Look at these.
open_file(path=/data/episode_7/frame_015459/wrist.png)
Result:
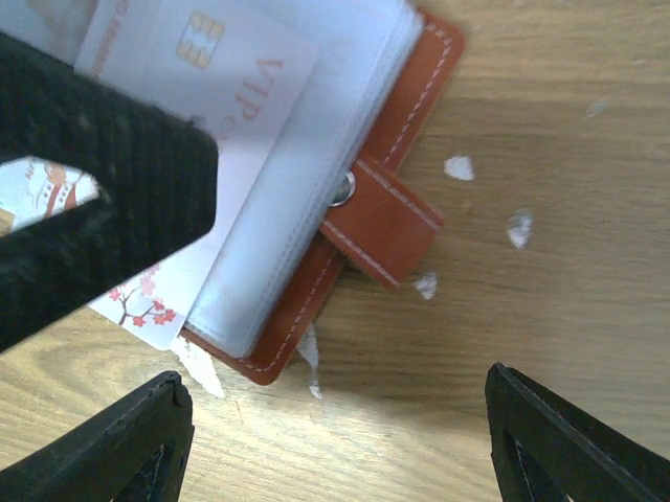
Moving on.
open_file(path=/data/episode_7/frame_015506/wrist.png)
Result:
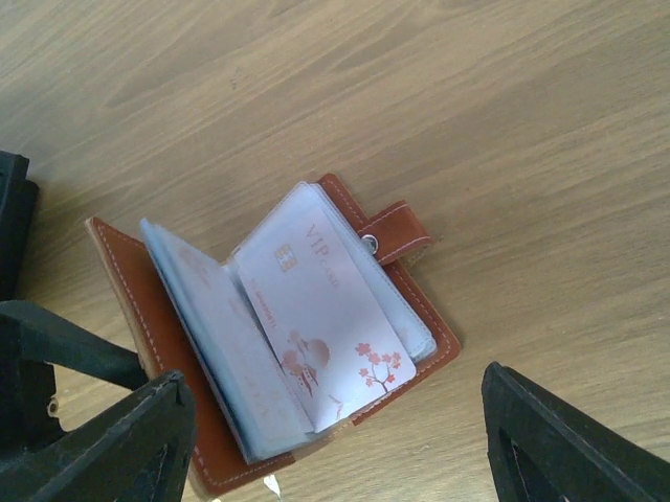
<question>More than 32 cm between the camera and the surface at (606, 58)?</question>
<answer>No.</answer>
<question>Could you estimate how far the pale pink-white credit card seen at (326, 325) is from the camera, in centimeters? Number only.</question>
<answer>17.5</answer>
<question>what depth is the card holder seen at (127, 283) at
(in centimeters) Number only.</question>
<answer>12.2</answer>
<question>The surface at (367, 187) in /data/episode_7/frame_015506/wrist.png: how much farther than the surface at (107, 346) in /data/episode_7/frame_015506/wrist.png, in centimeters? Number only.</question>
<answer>5.6</answer>
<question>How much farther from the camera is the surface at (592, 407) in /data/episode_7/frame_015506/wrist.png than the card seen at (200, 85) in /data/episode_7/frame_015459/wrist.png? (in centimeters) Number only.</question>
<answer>4.6</answer>
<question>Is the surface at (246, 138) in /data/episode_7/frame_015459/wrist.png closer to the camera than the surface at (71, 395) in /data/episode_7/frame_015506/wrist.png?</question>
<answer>Yes.</answer>
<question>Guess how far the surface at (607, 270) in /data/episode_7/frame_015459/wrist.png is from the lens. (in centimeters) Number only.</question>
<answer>10.0</answer>
